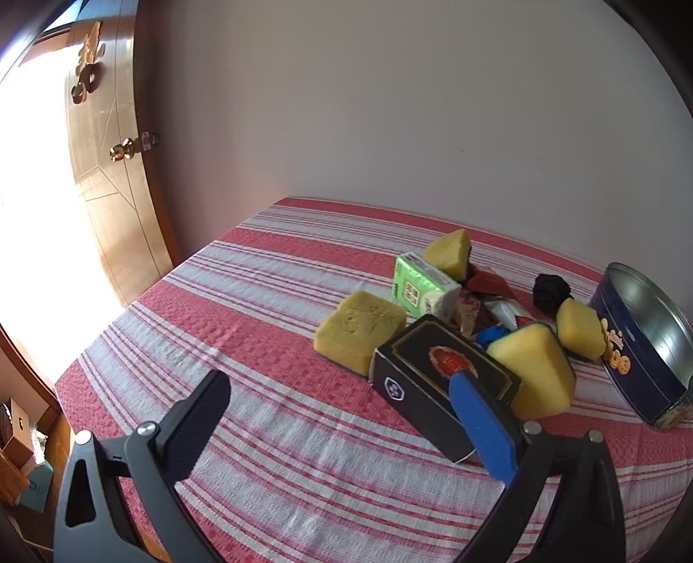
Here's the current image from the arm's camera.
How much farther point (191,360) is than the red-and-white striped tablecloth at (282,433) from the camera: 47 millimeters.
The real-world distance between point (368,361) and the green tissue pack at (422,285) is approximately 86 millimeters.
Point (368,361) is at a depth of 180 millimeters.
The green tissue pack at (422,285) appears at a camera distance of 223 millimeters.
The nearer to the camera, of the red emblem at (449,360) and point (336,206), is the red emblem at (449,360).
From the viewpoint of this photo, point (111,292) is 1119 millimeters away.
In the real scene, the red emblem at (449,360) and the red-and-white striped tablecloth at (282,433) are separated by 119 millimeters, point to point.
